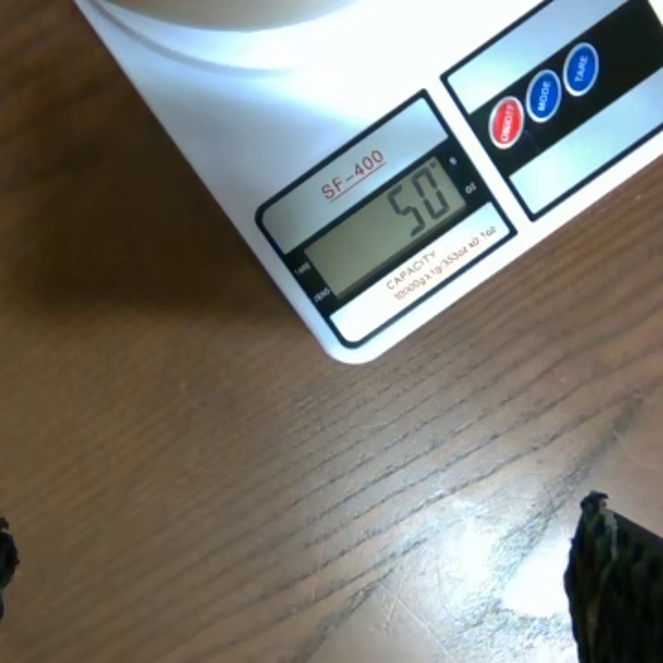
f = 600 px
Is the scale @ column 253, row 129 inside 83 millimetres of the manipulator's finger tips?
no

